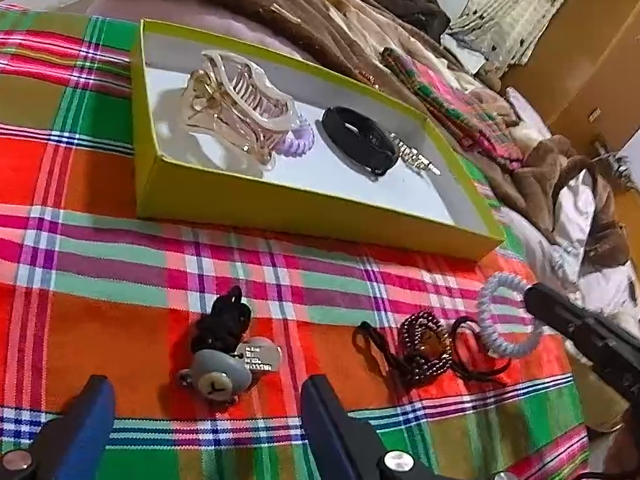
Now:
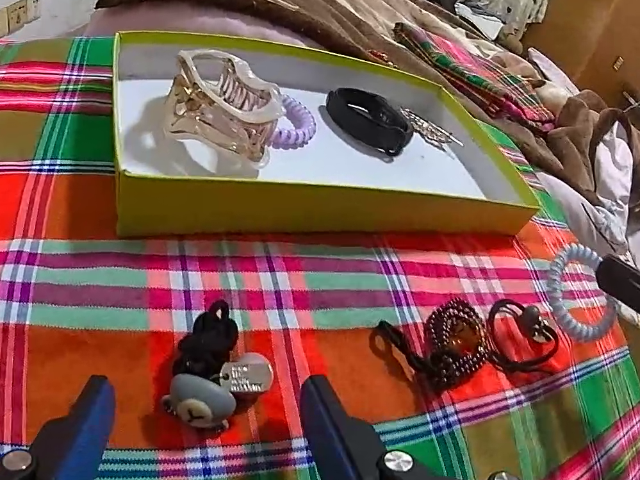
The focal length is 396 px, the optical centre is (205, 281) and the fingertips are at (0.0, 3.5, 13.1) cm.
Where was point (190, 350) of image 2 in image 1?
[208, 329]
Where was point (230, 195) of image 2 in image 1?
[249, 192]
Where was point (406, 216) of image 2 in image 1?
[387, 231]
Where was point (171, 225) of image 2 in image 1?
[186, 212]
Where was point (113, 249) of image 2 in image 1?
[132, 228]
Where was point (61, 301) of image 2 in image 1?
[85, 272]
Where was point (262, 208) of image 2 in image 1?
[269, 207]
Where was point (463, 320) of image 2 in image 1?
[431, 329]
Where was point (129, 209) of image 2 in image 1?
[155, 192]
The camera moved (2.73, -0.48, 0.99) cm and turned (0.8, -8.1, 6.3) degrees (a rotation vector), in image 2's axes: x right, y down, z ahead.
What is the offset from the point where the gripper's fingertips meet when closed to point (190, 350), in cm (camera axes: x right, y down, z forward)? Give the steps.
Same point in image 1: (208, 329)
Lens distortion: small
Without the rotation = (208, 329) rotated by (-0.8, 8.1, -6.3) degrees = (270, 331)
Parallax in x = 270 - 190 = 80 px
Pixels from centre = 270 - 205 = 65 px
Depth = (focal length × move right - pixels from centre × move ahead) / parallax = (396 × 2.73 - 65 × 0.99) / 80 = (1081.08 - 64.35) / 80 = 1016.73 / 80 = 12.7 cm
Right of the camera = (x - centre x) × depth / focal length = (190 - 205) × 12.7 / 396 = -0.5 cm
Down from the camera = (y - centre y) × depth / focal length = (350 - 281) × 12.7 / 396 = 2.2 cm
From the fingertips = (right, down, depth) - fingertips = (-0.5, 2.2, 12.7) - (0.0, 3.5, 13.1) = (-0.5, -1.3, -0.4) cm
If I closed now, would that point be between the fingertips? maybe
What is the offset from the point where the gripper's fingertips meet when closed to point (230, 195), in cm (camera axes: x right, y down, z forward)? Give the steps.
Same point in image 1: (249, 192)
Lens distortion: small
Without the rotation = (249, 192) rotated by (-0.8, 8.1, -6.3) degrees = (297, 188)
Parallax in x = 297 - 230 = 67 px
Pixels from centre = 297 - 205 = 92 px
Depth = (focal length × move right - pixels from centre × move ahead) / parallax = (396 × 2.73 - 92 × 0.99) / 67 = (1081.08 - 91.08) / 67 = 990 / 67 = 14.8 cm
Right of the camera = (x - centre x) × depth / focal length = (230 - 205) × 14.8 / 396 = 0.9 cm
Down from the camera = (y - centre y) × depth / focal length = (195 - 281) × 14.8 / 396 = -3.2 cm
From the fingertips = (right, down, depth) - fingertips = (0.9, -3.2, 14.8) - (0.0, 3.5, 13.1) = (0.9, -6.7, 1.7) cm
If I closed now, would that point be between the fingertips? no
